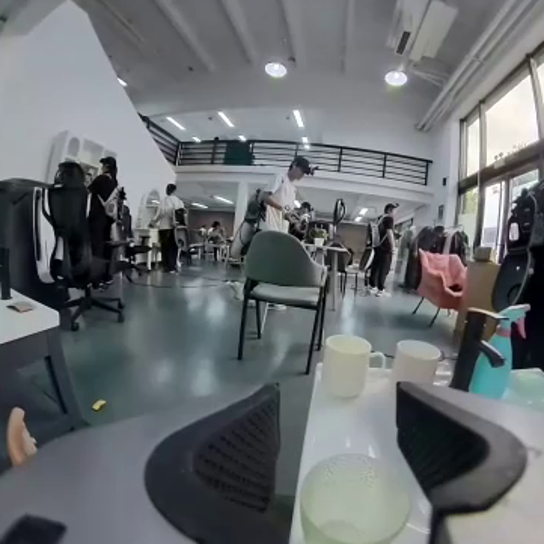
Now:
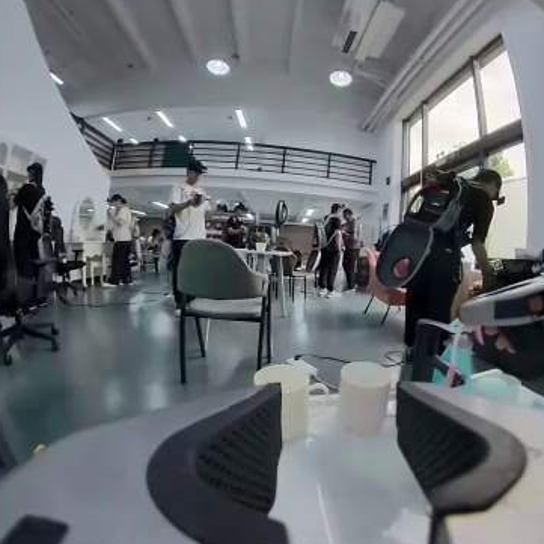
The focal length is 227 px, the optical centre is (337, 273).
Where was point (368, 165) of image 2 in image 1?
[424, 165]
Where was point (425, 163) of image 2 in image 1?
[483, 164]
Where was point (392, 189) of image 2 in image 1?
[448, 190]
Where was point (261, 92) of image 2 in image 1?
[317, 93]
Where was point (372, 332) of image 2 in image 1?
[420, 333]
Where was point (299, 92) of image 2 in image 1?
[354, 93]
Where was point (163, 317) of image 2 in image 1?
[219, 301]
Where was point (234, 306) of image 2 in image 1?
[294, 293]
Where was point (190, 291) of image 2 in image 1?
[255, 276]
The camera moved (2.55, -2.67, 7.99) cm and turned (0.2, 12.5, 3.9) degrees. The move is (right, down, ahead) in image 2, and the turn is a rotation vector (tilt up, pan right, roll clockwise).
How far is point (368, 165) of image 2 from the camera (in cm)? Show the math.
Same point in image 1: (424, 165)
Lens distortion: too large to triangulate
Estimated depth ≈ 624.6 cm
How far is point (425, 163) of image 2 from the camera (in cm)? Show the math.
Same point in image 1: (483, 164)
Lens distortion: too large to triangulate
Estimated depth ≈ 444.6 cm
